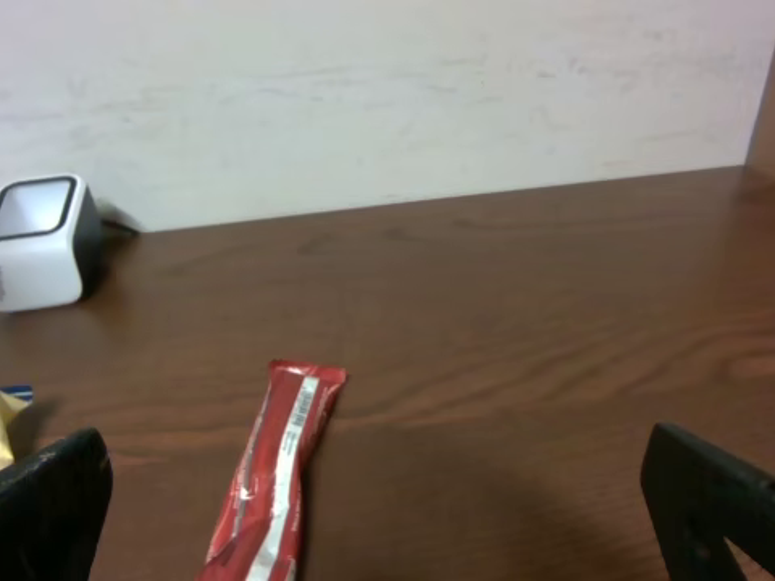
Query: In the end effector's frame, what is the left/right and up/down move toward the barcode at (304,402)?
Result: It's 4.2cm to the left and 12.6cm down.
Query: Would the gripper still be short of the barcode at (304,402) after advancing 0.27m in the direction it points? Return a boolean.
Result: false
